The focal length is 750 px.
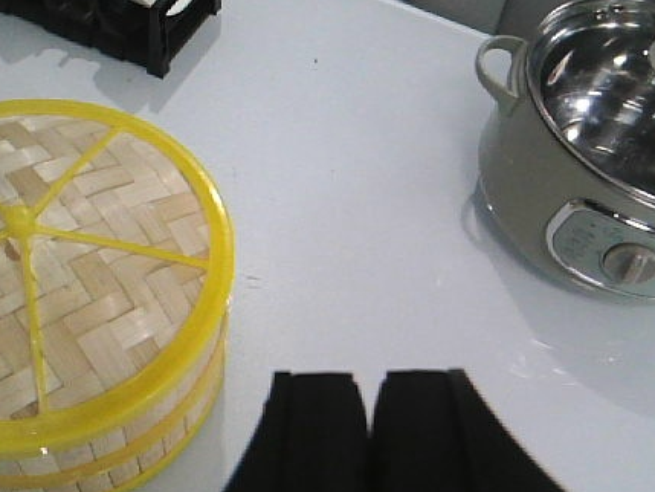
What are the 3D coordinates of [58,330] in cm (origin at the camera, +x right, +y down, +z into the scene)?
(-13.6, 4.3, 39.3)

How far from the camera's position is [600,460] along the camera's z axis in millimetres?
556

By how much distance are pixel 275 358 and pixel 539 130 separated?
0.852 feet

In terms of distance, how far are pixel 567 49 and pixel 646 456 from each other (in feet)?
1.082

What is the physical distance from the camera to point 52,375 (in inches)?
15.21

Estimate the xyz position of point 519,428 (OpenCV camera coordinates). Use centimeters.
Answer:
(14.4, 13.6, 56.2)

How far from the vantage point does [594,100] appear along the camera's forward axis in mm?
615

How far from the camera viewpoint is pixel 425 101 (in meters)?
0.740

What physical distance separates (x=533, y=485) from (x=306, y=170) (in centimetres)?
59.6

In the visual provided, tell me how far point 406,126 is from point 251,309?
0.251 meters

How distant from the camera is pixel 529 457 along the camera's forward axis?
3.52 inches

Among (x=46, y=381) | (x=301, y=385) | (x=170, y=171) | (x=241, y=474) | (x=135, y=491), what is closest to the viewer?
(x=241, y=474)

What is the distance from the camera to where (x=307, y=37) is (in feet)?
2.512

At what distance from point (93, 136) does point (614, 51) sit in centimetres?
42.4

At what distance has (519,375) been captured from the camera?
587 mm

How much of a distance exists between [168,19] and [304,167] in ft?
0.590

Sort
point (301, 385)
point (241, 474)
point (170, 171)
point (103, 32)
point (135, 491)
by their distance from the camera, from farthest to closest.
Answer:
point (103, 32) → point (135, 491) → point (170, 171) → point (301, 385) → point (241, 474)

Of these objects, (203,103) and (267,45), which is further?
(267,45)

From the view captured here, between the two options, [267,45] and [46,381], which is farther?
[267,45]

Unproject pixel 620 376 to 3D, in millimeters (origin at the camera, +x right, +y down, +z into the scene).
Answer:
(235, 105, 599)

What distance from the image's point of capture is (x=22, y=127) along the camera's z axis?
1.505 ft

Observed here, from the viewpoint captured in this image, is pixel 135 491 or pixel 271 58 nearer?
pixel 135 491

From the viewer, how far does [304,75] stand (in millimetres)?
735
